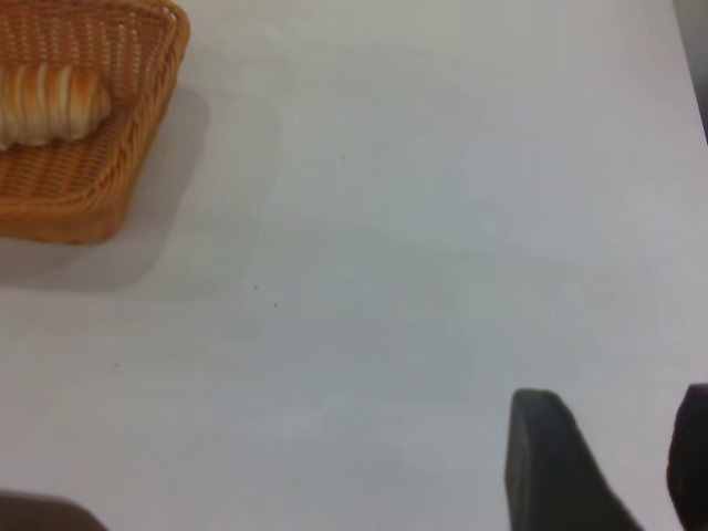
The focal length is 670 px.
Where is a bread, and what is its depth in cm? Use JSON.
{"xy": [50, 103], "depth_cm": 49.1}
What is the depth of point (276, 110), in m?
0.563
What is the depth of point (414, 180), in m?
0.535
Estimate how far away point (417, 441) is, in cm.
42.6
